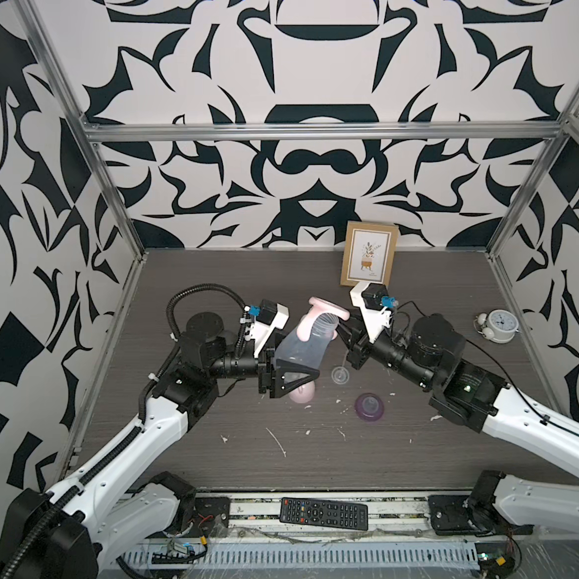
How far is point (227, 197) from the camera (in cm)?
111.9
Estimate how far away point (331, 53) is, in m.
0.818
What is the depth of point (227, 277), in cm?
119.4
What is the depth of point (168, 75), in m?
0.850
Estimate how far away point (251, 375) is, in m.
0.629
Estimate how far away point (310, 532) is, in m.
0.746
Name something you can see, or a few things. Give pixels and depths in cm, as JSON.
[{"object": "purple bottle collar ring", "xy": [368, 405], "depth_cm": 87.6}, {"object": "white slotted cable duct", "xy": [448, 554], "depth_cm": 71.8}, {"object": "green circuit board", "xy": [495, 559], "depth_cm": 72.2}, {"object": "black remote control", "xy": [336, 514], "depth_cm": 74.5}, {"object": "white alarm clock", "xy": [500, 325], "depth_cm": 100.1}]
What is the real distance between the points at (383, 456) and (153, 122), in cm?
97.5
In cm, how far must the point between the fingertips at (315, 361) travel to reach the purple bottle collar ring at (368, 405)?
29.3
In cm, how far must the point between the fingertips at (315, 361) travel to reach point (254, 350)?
11.4
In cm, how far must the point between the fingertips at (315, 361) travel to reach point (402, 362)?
15.8
